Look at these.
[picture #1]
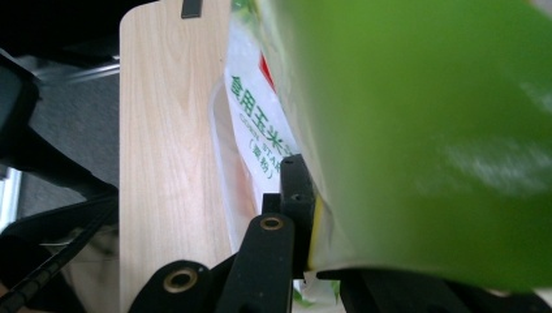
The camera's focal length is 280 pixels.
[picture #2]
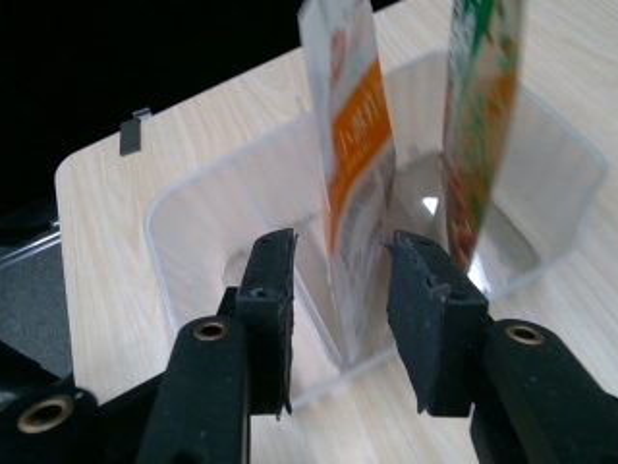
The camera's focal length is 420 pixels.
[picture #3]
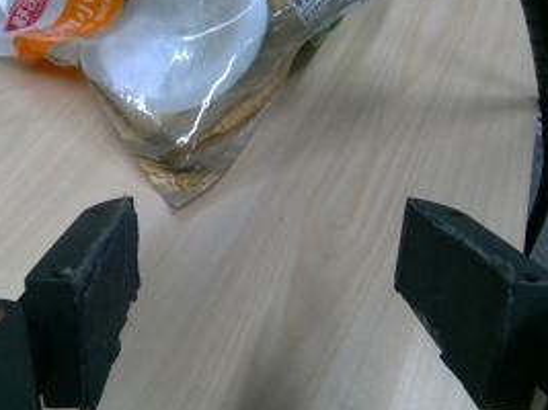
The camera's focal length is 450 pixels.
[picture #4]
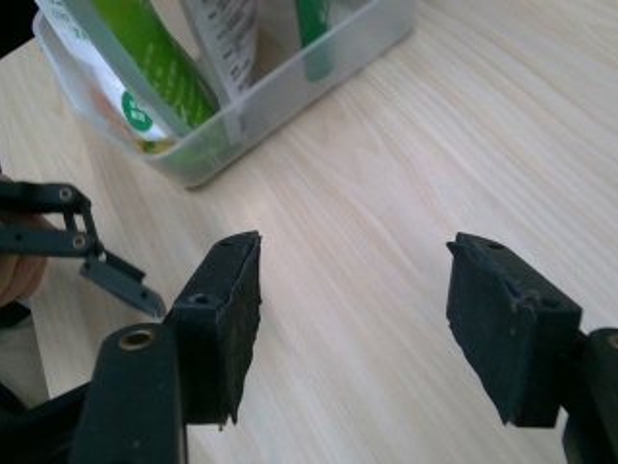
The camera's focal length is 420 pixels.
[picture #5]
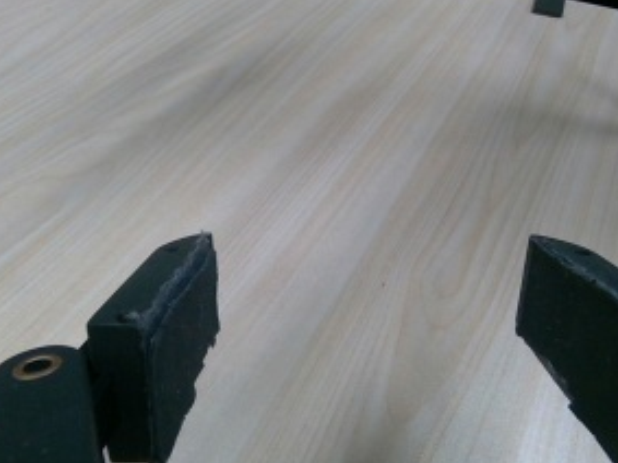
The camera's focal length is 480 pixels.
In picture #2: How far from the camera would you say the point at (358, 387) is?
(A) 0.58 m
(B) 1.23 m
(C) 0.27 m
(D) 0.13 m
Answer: (C)
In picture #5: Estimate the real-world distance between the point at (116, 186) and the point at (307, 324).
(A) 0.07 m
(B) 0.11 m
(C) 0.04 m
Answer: (B)
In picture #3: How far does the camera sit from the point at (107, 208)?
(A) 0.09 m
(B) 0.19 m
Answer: (A)
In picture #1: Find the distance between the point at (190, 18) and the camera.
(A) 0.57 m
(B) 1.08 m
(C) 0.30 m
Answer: (C)
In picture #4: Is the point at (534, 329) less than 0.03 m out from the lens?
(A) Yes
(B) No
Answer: (B)
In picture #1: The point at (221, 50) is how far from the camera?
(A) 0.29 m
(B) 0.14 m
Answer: (A)
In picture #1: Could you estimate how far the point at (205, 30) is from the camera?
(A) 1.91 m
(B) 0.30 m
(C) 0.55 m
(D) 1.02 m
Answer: (B)
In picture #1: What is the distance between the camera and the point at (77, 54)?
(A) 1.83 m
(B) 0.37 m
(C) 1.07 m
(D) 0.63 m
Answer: (C)
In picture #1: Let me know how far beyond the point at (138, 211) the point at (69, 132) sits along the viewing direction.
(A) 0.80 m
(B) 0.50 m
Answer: (A)
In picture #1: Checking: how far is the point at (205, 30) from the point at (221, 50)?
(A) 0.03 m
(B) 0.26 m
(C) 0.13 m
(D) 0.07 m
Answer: (A)
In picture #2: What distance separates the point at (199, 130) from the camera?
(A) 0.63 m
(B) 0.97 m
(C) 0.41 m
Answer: (C)
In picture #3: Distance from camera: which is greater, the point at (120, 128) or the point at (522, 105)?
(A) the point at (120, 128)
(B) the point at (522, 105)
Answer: (B)
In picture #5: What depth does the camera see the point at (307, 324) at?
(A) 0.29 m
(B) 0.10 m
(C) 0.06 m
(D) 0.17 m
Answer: (D)
